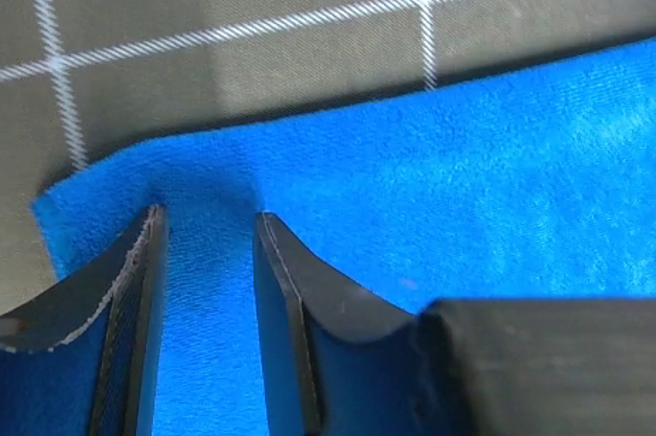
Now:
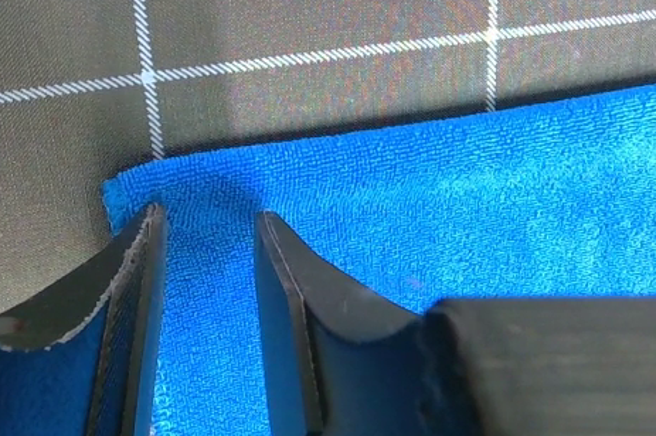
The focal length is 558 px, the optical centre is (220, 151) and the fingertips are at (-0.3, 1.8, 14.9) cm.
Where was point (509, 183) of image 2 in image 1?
[457, 166]
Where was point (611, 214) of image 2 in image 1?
[560, 187]
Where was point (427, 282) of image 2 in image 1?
[373, 267]
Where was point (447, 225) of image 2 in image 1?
[391, 209]
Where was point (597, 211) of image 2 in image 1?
[546, 186]
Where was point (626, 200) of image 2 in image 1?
[576, 173]
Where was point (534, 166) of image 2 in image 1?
[481, 146]
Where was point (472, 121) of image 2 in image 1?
[408, 100]
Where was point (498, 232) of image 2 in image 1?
[444, 213]
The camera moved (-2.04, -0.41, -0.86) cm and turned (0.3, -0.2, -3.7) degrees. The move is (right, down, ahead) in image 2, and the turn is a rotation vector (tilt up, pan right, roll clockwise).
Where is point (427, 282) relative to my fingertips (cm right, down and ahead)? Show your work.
In image 1: (373, 267)
Lens distortion: small
Corrected for the turn = (373, 267) rotated by (-0.3, 0.2, 3.7) degrees = (367, 280)
Disparity in x = 367 - 427 = -60 px
Pixels from centre = 367 - 220 = 147 px
Depth = (focal length * move right - pixels from centre * move ahead) / disparity = (558 * (-2.04) - 147 * (-0.86)) / (-60) = (-1138.32 - (-126.42)) / (-60) = -1011.9 / (-60) = 16.9 cm
Right of the camera = (x - centre x) * depth / focal length = (427 - 220) * 16.9 / 558 = 6.3 cm
Down from the camera = (y - centre y) * depth / focal length = (282 - 151) * 16.9 / 558 = 4.0 cm
From the fingertips = (right, down, depth) - fingertips = (6.3, 4.0, 16.9) - (-0.3, 1.8, 14.9) = (6.6, 2.2, 2.0) cm
Would the fingertips close on that exact spot? no
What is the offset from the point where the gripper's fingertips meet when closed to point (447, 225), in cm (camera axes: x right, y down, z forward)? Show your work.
In image 1: (391, 209)
Lens distortion: small
Corrected for the turn = (391, 209) rotated by (-0.3, 0.2, 3.7) degrees = (389, 223)
Disparity in x = 389 - 447 = -58 px
Pixels from centre = 389 - 220 = 169 px
Depth = (focal length * move right - pixels from centre * move ahead) / disparity = (558 * (-2.04) - 169 * (-0.86)) / (-58) = (-1138.32 - (-145.34)) / (-58) = -992.98 / (-58) = 17.1 cm
Right of the camera = (x - centre x) * depth / focal length = (447 - 220) * 17.1 / 558 = 7.0 cm
Down from the camera = (y - centre y) * depth / focal length = (225 - 151) * 17.1 / 558 = 2.3 cm
From the fingertips = (right, down, depth) - fingertips = (7.0, 2.3, 17.1) - (-0.3, 1.8, 14.9) = (7.3, 0.5, 2.2) cm
Would the fingertips close on that exact spot? no
